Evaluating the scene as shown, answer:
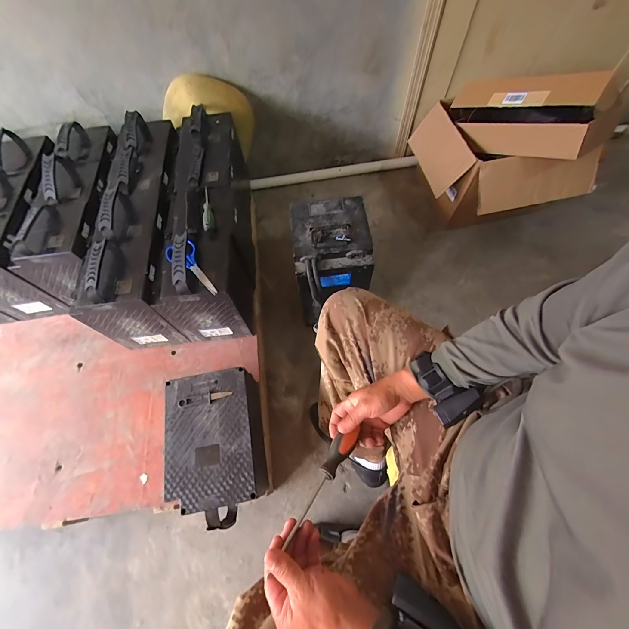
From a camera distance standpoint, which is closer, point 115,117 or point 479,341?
point 479,341

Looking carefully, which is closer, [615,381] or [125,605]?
[615,381]

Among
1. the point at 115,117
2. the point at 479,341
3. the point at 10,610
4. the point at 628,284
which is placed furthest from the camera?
the point at 115,117

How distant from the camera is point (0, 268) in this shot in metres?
0.71

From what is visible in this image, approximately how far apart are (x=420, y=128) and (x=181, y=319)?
3.030 ft

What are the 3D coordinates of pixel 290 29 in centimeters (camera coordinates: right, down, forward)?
(-6.6, -77.7, 83.0)

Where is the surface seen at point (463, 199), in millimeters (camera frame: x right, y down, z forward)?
(490, -378, 1004)

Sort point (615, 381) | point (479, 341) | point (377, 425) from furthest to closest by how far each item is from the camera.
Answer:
point (377, 425)
point (479, 341)
point (615, 381)

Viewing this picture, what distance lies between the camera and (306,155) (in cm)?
117.6

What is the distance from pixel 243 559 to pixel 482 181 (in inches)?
47.62

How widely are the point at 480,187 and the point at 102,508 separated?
1.30 m

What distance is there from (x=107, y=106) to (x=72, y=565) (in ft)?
4.14

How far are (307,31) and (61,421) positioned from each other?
1.24m

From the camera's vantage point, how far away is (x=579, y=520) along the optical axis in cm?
20.8

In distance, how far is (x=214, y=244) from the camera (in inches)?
27.51

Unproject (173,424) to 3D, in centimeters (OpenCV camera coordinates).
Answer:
(-29.3, 23.0, 63.5)

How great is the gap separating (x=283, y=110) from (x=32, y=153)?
76.6 centimetres

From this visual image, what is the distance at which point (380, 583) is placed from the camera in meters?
0.40

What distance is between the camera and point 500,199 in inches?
36.17

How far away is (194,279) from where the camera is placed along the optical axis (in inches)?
25.64

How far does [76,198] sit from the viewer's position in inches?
29.55

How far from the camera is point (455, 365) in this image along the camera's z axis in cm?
44.3
